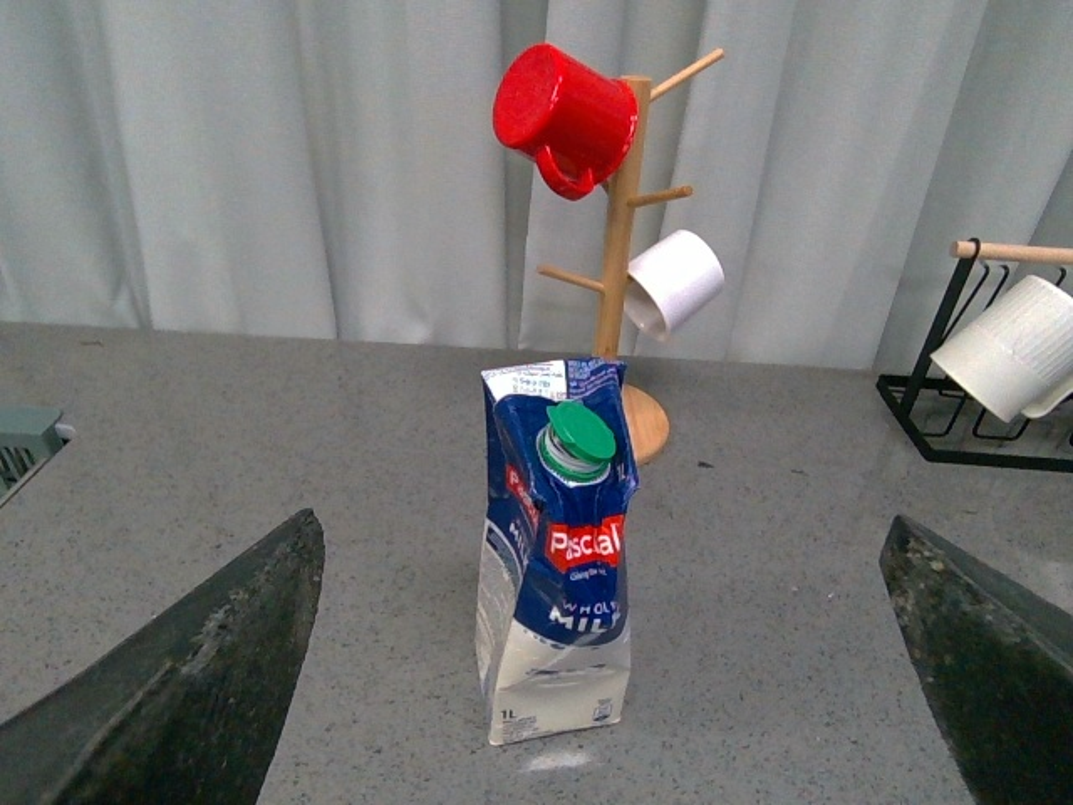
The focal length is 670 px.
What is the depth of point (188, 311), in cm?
71.5
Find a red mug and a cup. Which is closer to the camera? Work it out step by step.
Red mug: at (560, 113), depth ≈ 40.0 cm
Cup: at (1011, 356), depth ≈ 53.0 cm
Comparison: 40.0 < 53.0
Answer: red mug
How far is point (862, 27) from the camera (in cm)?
55.6
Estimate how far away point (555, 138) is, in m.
0.41
